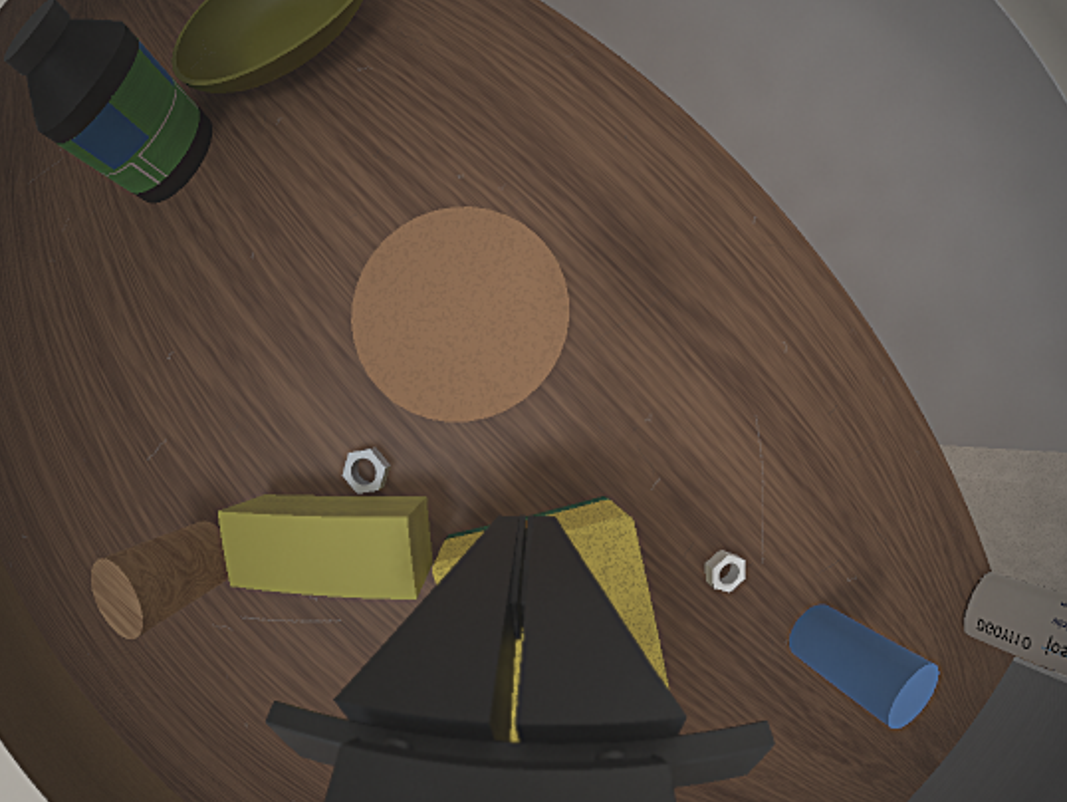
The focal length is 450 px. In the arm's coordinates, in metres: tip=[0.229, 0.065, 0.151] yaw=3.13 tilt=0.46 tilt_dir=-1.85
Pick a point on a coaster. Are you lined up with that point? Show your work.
Coaster: at (461, 314)
Going straight down, the gripper lands at: (521, 498)
Error right in the image ≈ -0.024 m
Error up in the image ≈ 0.073 m
Image right, in the arm's axes = (cos(yaw), sin(yaw)) = (cos(3.13), sin(3.13)) = (-1.000, 0.012)
Image up, in the arm's axes = (-sin(yaw), cos(yaw)) = (-0.012, -1.000)
Move = error right · image right + error up · image up = -0.024 · (-1.000, 0.012) + 0.073 · (-0.012, -1.000) = (0.023, -0.073) m
Goal = tip + move = (0.229, 0.065) + (0.023, -0.073) = (0.252, -0.008) m
Distance to move = √(0.023² + (-0.073)²) = 0.077 m
Lined up (within 0.02 m)? 0.077 ≥ 0.02, so no
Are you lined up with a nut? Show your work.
Nut: at (357, 479)
Going straight down, the gripper lands at: (521, 498)
Error right in the image ≈ -0.066 m
Error up in the image ≈ 0.008 m
Image right, in the arm's axes = (cos(yaw), sin(yaw)) = (cos(3.13), sin(3.13)) = (-1.000, 0.012)
Image up, in the arm's axes = (-sin(yaw), cos(yaw)) = (-0.012, -1.000)
Move = error right · image right + error up · image up = -0.066 · (-1.000, 0.012) + 0.008 · (-0.012, -1.000) = (0.066, -0.009) m
Goal = tip + move = (0.229, 0.065) + (0.066, -0.009) = (0.295, 0.056) m
Distance to move = √(0.066² + (-0.009)²) = 0.067 m
Lined up (within 0.02 m)? 0.067 ≥ 0.02, so no
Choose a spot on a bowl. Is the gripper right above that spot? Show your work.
Bowl: at (270, 18)
Going straight down, the gripper lands at: (521, 498)
Error right in the image ≈ -0.162 m
Error up in the image ≈ 0.267 m
Image right, in the arm's axes = (cos(yaw), sin(yaw)) = (cos(3.13), sin(3.13)) = (-1.000, 0.012)
Image up, in the arm's axes = (-sin(yaw), cos(yaw)) = (-0.012, -1.000)
Move = error right · image right + error up · image up = -0.162 · (-1.000, 0.012) + 0.267 · (-0.012, -1.000) = (0.159, -0.269) m
Goal = tip + move = (0.229, 0.065) + (0.159, -0.269) = (0.388, -0.204) m
Distance to move = √(0.159² + (-0.269)²) = 0.312 m
Lined up (within 0.02 m)? 0.312 ≥ 0.02, so no
